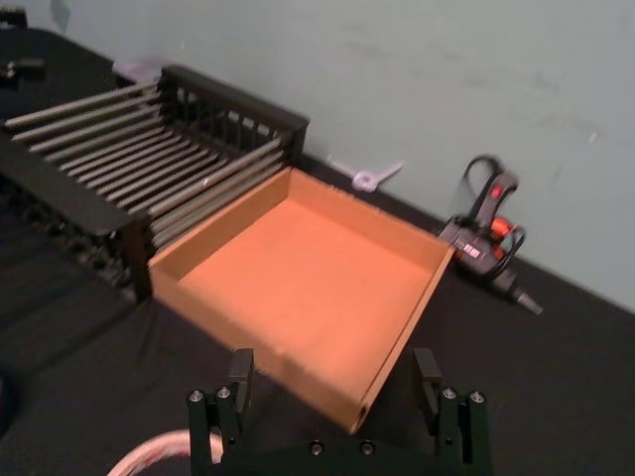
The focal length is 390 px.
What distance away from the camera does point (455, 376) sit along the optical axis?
31.7 centimetres

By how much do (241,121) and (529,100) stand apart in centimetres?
30.0

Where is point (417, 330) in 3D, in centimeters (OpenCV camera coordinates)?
(8.6, 7.7, 34.6)

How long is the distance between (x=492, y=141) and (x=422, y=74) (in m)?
0.101

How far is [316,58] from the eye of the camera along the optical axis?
47.0 centimetres

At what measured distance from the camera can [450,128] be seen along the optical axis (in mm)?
416

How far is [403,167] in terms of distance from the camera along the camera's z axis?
1.549 ft

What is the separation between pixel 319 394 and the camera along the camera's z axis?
0.268 meters

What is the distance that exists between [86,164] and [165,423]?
32.3 cm

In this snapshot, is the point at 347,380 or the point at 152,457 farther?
the point at 347,380

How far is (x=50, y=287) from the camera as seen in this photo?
0.322 meters

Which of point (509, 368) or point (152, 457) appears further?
point (509, 368)

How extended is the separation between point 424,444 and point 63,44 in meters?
0.888

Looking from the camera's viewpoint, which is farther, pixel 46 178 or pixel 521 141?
pixel 521 141

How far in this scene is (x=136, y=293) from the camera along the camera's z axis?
12.22 inches

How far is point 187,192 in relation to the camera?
317 mm

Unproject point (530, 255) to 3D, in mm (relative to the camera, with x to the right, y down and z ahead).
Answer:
(236, 13, 436)
